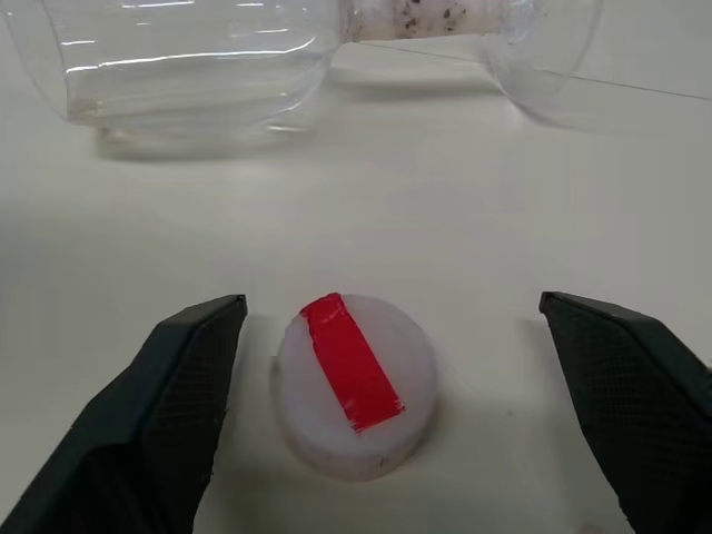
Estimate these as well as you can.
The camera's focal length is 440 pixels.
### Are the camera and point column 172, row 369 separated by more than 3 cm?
Yes

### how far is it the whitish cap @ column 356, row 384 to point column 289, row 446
1.9 cm

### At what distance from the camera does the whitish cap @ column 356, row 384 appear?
8.5 cm

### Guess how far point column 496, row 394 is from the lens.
9.7 cm

